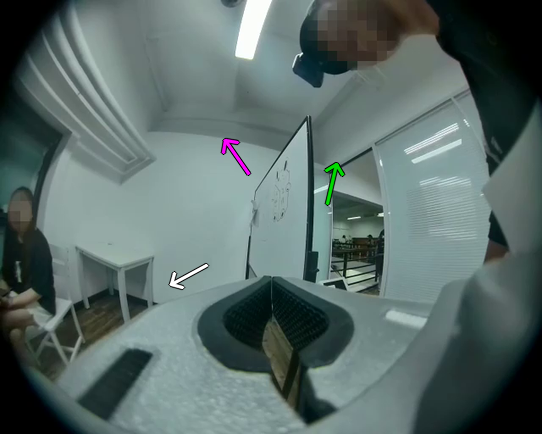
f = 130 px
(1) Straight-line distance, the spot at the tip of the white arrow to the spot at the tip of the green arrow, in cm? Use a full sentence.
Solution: The 3D distance between the spot at the tip of the white arrow and the spot at the tip of the green arrow comes to 309 centimetres.
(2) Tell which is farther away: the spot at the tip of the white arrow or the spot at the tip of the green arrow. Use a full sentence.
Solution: Between the spot at the tip of the white arrow and the spot at the tip of the green arrow, the greater distance from the camera belongs to the spot at the tip of the green arrow.
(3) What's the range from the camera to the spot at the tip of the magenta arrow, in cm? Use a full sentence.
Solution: The camera's distance to the spot at the tip of the magenta arrow comes out to 180 centimetres.
